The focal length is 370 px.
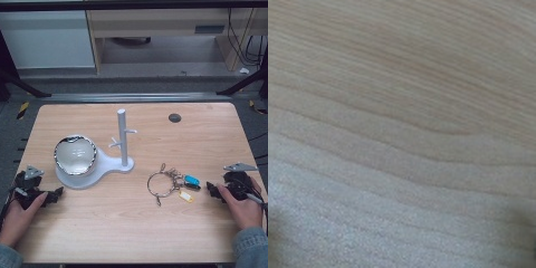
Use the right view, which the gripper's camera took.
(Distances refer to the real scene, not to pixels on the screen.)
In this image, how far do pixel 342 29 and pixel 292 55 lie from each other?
0.071 feet

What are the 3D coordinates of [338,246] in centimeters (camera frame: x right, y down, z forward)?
(-1.8, 3.2, 10.1)

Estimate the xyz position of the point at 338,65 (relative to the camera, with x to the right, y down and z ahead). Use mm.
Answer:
(-23, -24, 132)

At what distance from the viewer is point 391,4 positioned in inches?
5.90

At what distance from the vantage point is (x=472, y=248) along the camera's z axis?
0.105 m

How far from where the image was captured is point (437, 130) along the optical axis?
123 mm

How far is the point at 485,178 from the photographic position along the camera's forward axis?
0.382 feet

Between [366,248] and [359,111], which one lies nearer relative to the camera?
[366,248]

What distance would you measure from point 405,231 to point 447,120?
41 millimetres

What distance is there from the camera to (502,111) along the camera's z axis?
129 mm

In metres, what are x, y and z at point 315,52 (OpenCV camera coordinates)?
(-0.032, -0.030, 0.134)

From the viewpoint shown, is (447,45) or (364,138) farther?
(447,45)

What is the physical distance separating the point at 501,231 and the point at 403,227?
0.092 feet

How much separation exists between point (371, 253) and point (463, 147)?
0.147ft

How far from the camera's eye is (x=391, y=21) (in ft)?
0.477

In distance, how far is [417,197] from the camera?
4.37 inches

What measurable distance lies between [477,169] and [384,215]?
0.033 meters

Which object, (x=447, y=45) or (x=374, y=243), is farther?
(x=447, y=45)

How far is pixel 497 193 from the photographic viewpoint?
114 millimetres

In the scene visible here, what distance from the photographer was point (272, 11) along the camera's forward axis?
14.2 cm

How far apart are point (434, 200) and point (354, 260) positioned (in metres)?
0.029
